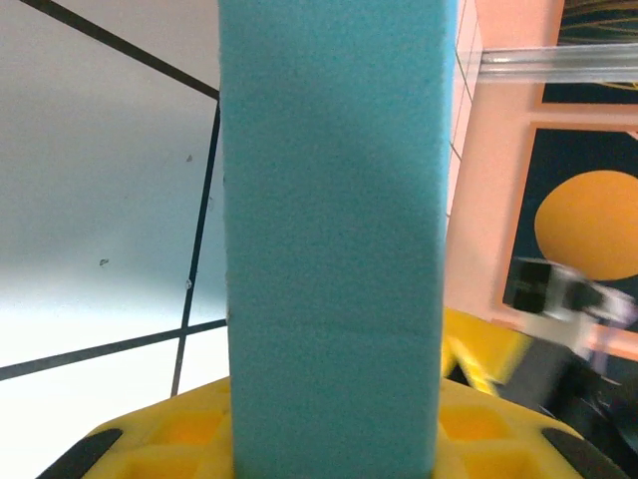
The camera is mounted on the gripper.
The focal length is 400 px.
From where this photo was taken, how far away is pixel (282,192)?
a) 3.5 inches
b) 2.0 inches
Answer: b)
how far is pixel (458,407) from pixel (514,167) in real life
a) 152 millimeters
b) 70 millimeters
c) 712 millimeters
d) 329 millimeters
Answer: c)
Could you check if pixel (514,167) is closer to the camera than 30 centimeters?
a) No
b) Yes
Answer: a)
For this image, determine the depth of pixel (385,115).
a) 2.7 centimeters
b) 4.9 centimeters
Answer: b)
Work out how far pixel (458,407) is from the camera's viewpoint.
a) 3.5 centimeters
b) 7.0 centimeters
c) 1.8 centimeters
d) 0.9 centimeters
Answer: b)
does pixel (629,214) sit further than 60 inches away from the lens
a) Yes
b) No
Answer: b)
